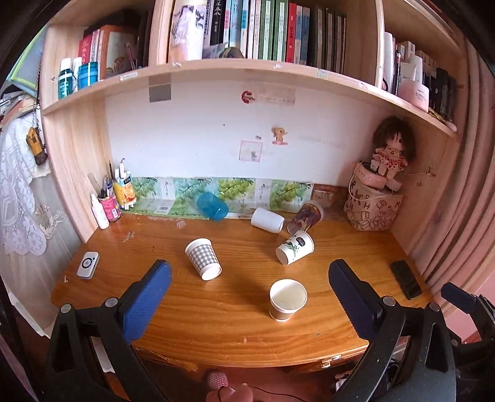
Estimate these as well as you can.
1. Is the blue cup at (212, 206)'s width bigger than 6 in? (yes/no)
No
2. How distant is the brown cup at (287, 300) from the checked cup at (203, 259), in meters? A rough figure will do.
Approximately 0.20 m.
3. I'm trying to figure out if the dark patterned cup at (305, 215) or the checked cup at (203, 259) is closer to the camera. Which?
The checked cup.
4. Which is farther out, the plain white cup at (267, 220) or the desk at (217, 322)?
The more distant is the plain white cup.
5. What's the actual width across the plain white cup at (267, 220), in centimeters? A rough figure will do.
I'd say 6 cm.
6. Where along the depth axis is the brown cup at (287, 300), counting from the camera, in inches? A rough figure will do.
Roughly 13 in.
